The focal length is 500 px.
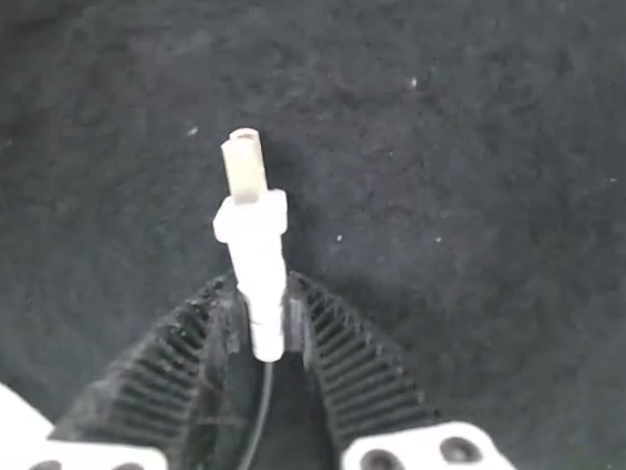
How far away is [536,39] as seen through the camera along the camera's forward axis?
4.55 inches

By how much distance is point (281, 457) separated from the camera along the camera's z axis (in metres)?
0.135

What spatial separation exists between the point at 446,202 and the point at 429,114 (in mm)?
22

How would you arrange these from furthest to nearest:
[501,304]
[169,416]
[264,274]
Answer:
[501,304] → [264,274] → [169,416]

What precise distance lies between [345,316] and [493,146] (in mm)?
54

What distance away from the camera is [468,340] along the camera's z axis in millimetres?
133

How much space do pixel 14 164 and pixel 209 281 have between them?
1.98 inches

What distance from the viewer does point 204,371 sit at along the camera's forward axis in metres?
0.093

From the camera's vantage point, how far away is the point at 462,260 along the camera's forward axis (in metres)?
0.127

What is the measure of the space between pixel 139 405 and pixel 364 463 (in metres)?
0.038

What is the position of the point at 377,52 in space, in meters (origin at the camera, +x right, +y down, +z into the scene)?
(0.014, -0.041, 0.112)

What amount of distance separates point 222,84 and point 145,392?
0.215ft

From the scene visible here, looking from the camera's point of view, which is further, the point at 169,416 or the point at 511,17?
the point at 511,17

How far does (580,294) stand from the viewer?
13.3cm

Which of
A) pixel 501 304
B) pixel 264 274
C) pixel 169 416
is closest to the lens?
pixel 169 416

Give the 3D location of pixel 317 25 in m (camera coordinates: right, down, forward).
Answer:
(0.001, -0.046, 0.109)

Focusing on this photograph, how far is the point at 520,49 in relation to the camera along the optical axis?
0.116 meters

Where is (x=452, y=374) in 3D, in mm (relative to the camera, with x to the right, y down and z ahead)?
(37, 37, 134)

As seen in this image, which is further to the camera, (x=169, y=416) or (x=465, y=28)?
(x=465, y=28)

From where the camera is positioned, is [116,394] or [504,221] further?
[504,221]

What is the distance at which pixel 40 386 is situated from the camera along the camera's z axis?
123mm

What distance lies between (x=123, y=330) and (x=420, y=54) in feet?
0.313

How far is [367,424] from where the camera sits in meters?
0.084
